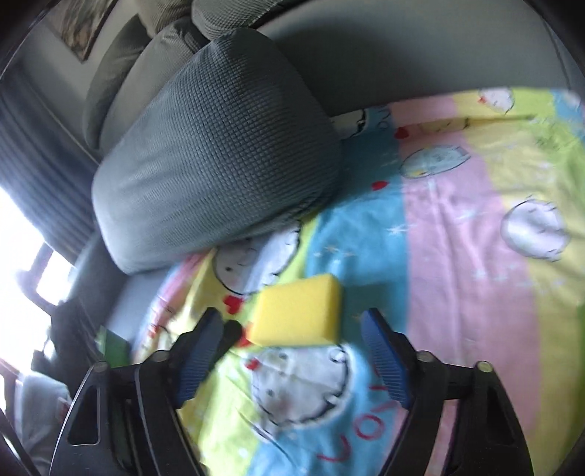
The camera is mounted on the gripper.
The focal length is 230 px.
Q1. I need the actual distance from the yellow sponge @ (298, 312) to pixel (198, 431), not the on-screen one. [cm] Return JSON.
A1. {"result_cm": 22.0}

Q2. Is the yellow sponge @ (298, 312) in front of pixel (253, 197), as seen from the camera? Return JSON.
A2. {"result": true}

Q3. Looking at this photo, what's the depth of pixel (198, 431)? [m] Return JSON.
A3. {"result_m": 0.193}

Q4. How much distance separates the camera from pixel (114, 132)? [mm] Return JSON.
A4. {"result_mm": 546}

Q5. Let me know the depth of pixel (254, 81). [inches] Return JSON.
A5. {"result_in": 9.7}

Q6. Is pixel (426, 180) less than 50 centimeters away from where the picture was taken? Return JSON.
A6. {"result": true}

